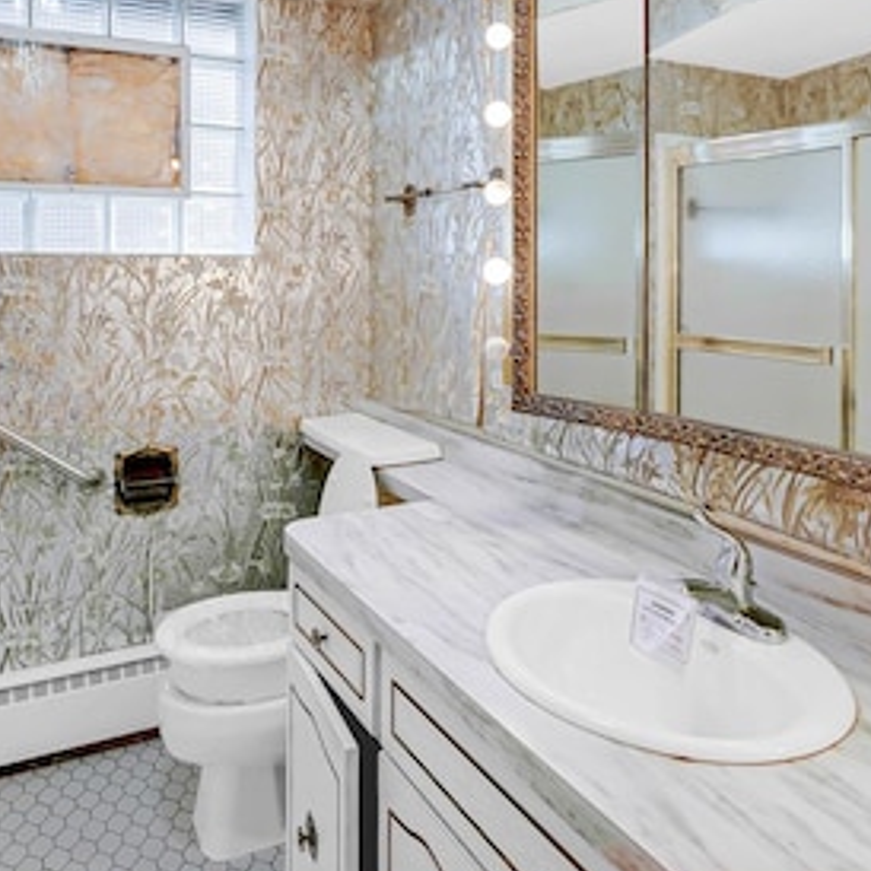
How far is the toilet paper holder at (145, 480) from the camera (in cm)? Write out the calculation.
Edge pixels: (145, 446), (145, 516)
True size ≈ 19.3 cm
Size in pixels = 516 − 446 = 70 px
Focal length ≈ 860 px
Depth = focal length × true size ÷ size in pixels = 860 × 19.3 ÷ 70 = 237.1 cm
